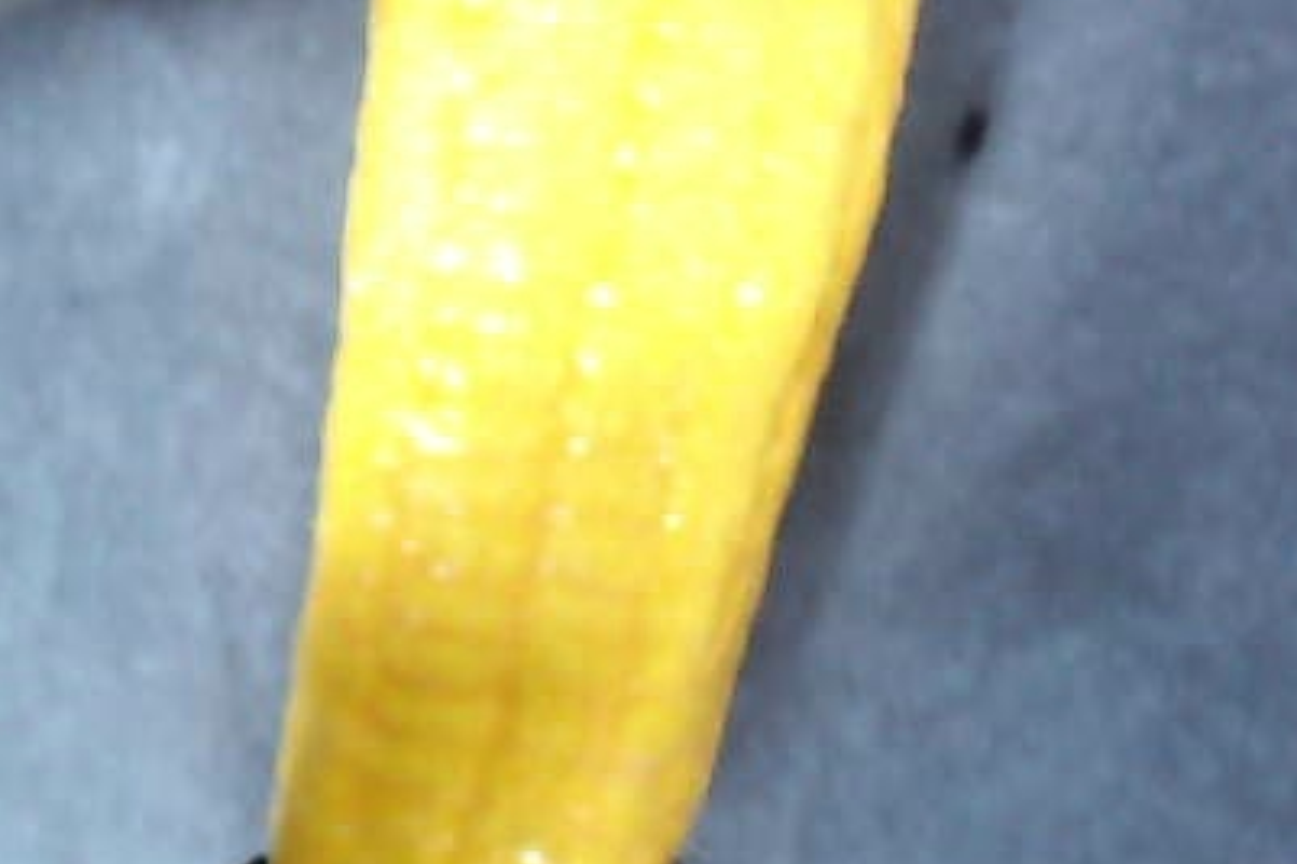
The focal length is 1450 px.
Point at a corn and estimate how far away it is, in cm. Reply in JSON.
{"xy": [551, 587], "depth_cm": 10.3}
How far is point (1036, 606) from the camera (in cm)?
13.5
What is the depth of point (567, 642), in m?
0.103
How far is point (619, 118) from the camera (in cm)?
9.8
